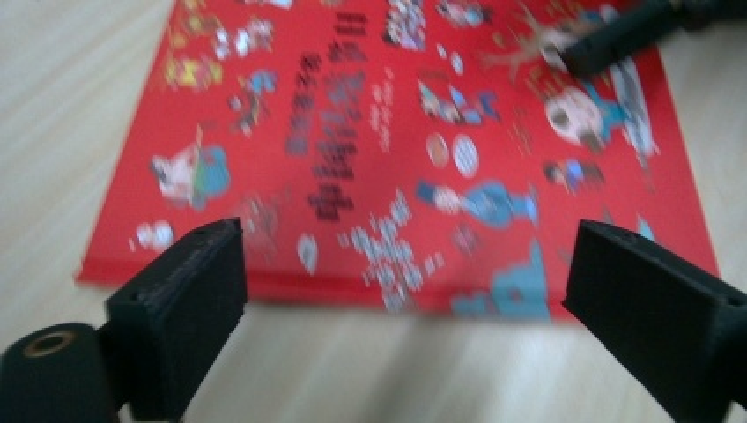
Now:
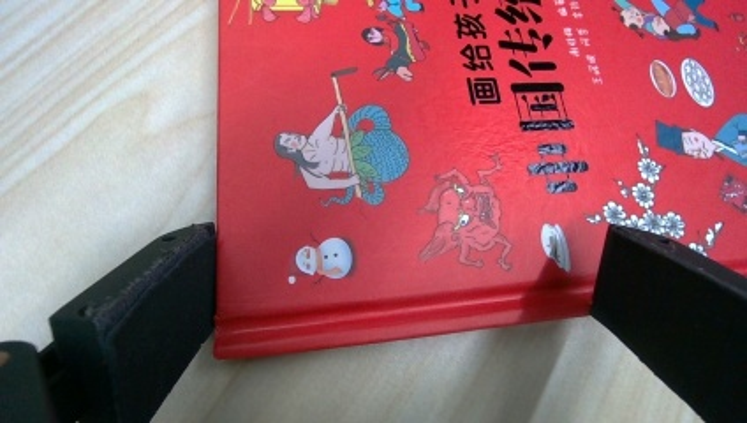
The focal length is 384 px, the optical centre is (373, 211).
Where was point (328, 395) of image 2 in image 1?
out of view
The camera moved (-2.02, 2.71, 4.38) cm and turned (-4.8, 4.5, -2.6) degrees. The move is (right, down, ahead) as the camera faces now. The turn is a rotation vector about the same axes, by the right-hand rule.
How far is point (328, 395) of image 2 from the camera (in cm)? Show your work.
Match in image 1: out of view, so can't triangulate
Depth ≈ 9.4 cm
